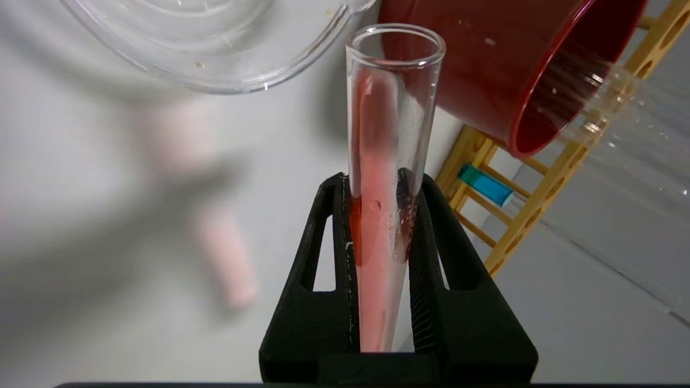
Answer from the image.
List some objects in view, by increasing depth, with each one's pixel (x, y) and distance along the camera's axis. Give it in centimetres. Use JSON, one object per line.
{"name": "red cup", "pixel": [498, 52], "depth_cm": 12.8}
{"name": "clear glass bowl", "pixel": [222, 47], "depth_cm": 13.7}
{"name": "wooden test tube rack", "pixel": [471, 146], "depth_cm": 30.9}

